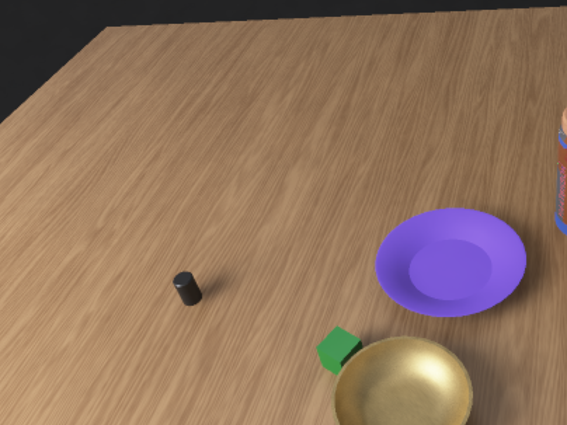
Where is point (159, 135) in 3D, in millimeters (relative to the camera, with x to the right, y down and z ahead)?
(-184, -116, 997)

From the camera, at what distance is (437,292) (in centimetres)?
63.5

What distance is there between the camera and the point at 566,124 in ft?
1.875

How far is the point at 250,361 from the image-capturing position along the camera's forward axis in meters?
0.636

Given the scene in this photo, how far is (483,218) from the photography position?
0.676m

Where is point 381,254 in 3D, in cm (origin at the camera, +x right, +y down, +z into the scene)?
(10.2, 4.4, 67.2)

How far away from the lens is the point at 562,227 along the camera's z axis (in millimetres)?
646

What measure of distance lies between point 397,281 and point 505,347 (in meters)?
0.126

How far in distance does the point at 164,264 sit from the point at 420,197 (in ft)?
1.012

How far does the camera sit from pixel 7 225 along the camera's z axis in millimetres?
912

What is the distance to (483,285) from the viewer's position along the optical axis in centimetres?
62.6

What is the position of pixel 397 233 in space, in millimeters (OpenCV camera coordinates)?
(123, 23, 691)

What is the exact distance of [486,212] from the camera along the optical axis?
0.706 m

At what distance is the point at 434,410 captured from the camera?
54.1 centimetres

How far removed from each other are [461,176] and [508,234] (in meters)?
0.132
